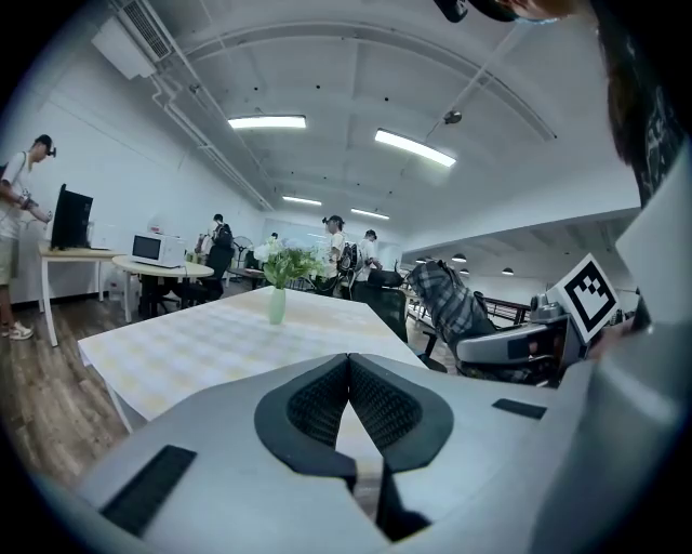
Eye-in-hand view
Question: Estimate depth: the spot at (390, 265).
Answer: It's roughly 6.50 m from the lens.

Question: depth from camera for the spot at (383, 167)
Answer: I'd estimate 4.16 m.

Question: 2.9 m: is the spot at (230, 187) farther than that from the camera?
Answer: yep

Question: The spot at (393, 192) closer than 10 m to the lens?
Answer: yep

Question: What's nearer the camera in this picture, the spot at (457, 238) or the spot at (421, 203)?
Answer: Closer: the spot at (457, 238)

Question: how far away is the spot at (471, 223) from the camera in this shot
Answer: Maybe 3.17 m.

